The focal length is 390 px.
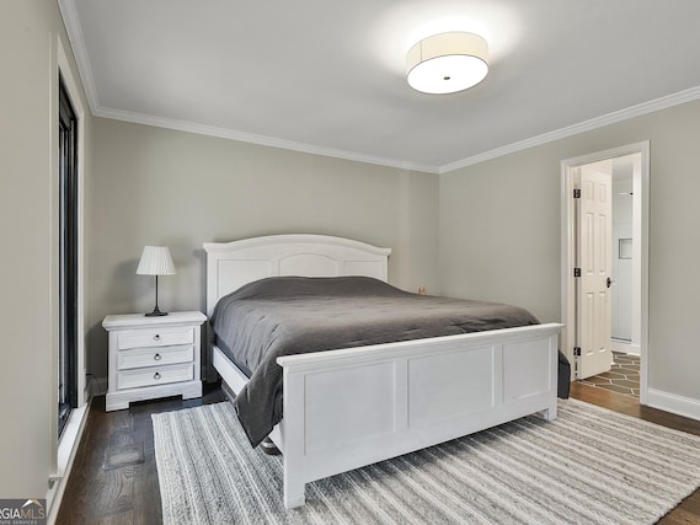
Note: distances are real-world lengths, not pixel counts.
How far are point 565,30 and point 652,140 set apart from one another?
154cm

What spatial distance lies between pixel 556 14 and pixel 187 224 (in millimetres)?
3172

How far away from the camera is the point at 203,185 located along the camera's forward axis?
3.69m

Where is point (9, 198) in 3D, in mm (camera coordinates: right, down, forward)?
(-991, -186, 1163)

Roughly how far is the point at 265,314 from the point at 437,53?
1783mm

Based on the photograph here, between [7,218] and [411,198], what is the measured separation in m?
4.23

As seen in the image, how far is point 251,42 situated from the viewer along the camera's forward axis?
224cm

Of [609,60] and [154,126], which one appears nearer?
[609,60]

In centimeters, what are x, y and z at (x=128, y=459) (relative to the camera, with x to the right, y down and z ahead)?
(-120, 107, 215)

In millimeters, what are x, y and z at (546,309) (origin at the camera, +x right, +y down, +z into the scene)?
(1962, 465, 3806)

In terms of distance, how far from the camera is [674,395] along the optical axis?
9.27 feet

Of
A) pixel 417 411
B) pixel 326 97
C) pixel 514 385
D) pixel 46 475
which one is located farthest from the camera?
pixel 326 97

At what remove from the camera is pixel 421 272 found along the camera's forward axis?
5012mm

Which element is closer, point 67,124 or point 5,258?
point 5,258

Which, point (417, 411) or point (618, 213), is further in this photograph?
point (618, 213)

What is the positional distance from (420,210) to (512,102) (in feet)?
6.97

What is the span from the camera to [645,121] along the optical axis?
3009 millimetres

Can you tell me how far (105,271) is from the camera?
330cm

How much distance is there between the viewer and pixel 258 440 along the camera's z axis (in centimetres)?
173

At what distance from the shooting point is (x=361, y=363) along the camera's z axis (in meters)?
1.89

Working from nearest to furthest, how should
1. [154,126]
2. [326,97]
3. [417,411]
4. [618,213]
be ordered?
[417,411] < [326,97] < [154,126] < [618,213]

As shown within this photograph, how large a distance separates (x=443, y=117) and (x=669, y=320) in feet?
7.82

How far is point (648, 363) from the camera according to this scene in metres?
2.98
